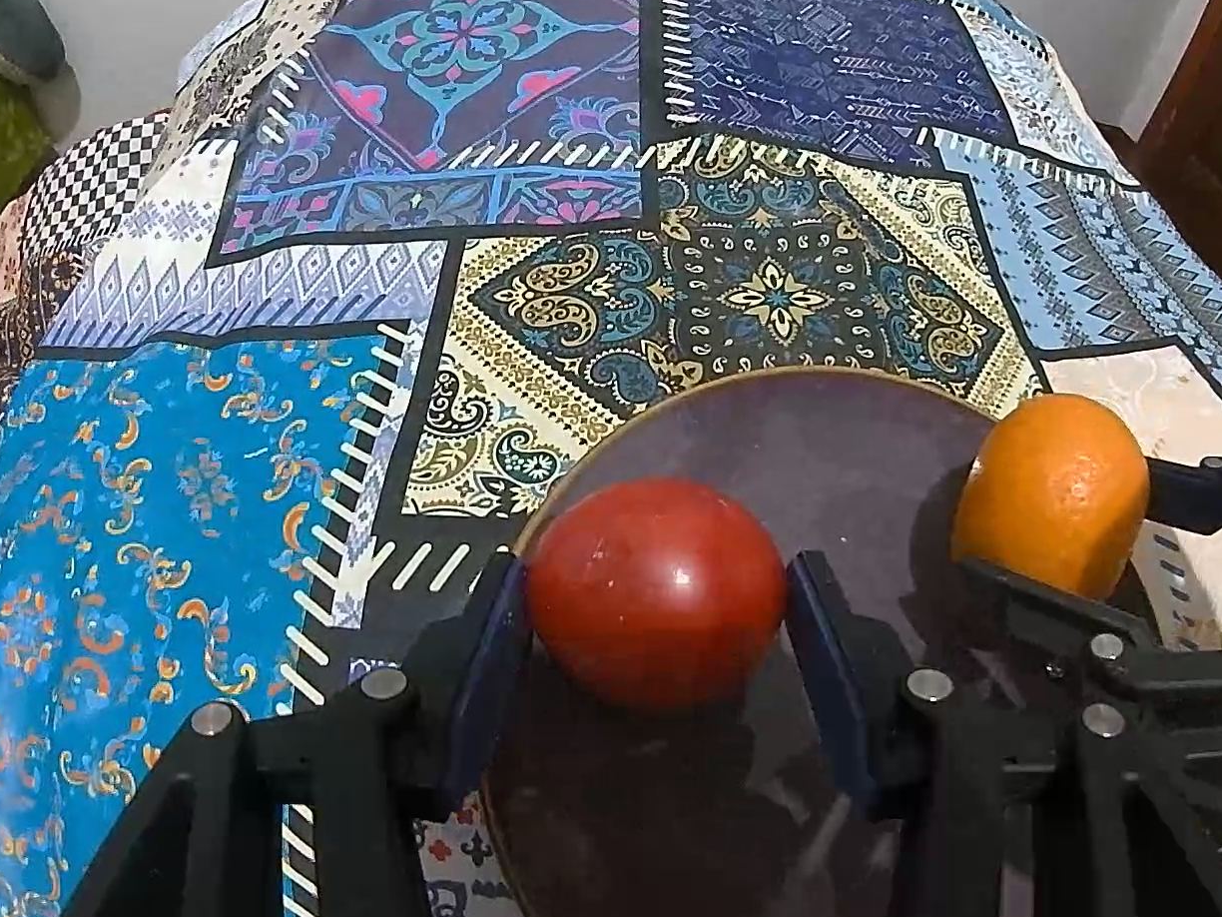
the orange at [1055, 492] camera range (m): 0.12
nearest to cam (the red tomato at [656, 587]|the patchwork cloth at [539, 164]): red tomato
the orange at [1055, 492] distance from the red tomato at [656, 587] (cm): 9
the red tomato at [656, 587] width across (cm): 5
